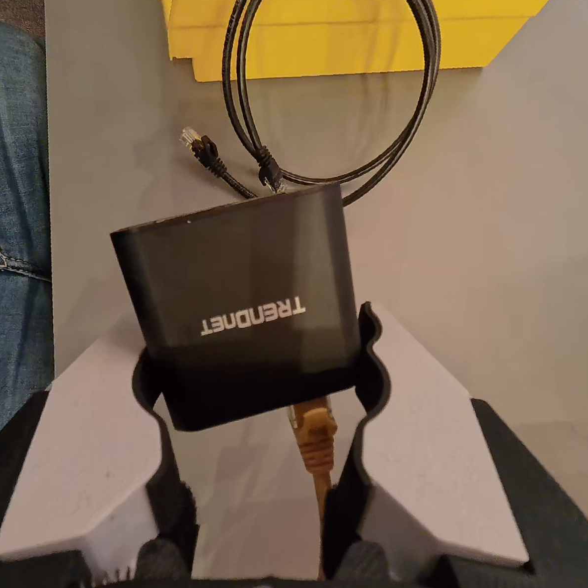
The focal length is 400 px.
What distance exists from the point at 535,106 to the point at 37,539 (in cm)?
47.7

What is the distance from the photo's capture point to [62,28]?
340 mm

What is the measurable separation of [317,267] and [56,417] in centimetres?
6.5

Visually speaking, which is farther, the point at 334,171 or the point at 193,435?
the point at 334,171

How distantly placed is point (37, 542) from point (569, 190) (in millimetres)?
440

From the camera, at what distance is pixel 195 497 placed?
23.5 cm

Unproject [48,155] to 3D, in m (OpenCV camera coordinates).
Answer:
(-0.186, -0.102, 0.299)

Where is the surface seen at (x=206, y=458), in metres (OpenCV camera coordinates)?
(-0.058, 0.108, 0.245)

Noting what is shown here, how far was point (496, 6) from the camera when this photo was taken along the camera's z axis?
0.341 m

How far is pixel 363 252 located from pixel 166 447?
0.266 metres

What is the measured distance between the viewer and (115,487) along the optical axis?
6.2 centimetres

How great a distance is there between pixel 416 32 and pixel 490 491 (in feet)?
1.209

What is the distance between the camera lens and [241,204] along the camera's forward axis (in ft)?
0.289

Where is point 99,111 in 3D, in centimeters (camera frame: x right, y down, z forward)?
(-15.6, -14.0, 32.0)

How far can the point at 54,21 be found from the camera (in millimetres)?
341

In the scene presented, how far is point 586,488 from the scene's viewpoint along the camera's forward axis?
286mm

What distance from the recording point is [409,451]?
2.96 inches

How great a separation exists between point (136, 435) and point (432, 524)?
0.180ft

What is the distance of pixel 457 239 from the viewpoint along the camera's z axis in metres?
0.340
